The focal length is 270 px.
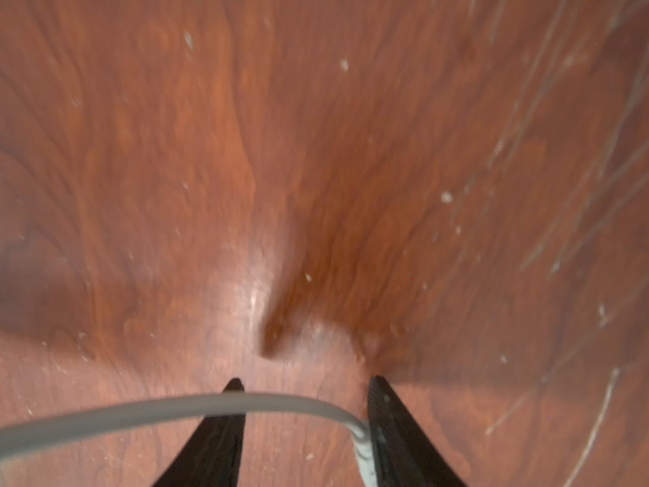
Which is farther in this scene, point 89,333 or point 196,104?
point 89,333

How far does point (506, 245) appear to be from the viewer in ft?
0.27

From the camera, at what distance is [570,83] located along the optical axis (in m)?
0.07

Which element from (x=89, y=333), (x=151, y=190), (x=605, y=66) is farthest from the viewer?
(x=89, y=333)

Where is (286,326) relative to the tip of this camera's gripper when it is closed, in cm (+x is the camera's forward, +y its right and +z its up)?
(0.5, -0.7, 2.0)

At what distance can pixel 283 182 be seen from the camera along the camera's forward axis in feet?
0.27

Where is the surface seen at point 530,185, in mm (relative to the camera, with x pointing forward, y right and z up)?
(76, 54, 14)

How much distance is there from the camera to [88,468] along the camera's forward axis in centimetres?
15.1

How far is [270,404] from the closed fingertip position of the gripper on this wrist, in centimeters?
2.0

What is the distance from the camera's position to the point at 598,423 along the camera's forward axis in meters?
0.10

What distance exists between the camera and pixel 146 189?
88mm

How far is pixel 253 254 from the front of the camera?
0.09 m

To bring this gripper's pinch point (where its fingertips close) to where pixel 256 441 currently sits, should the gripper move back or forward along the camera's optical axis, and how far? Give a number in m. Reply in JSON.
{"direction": "forward", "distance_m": 0.029}

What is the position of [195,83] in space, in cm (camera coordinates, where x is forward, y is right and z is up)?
(7.5, -3.7, 4.3)

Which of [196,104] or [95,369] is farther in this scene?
[95,369]

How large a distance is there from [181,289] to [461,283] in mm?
97

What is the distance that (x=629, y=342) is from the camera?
8.8 centimetres

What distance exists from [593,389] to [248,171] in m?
0.13

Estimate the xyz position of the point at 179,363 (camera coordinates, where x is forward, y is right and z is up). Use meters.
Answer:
(0.113, -0.062, -0.048)

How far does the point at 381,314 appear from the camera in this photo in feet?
0.31

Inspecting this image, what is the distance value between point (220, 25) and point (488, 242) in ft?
0.30

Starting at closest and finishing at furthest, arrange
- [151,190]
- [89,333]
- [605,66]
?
[605,66] → [151,190] → [89,333]

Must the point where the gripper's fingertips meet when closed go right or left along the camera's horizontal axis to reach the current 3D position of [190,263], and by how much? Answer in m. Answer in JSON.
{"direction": "left", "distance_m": 0.041}

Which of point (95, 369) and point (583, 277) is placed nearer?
point (583, 277)

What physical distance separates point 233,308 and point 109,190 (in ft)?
0.19

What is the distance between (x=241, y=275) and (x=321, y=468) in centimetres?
9.3

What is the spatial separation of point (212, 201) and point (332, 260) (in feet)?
0.14
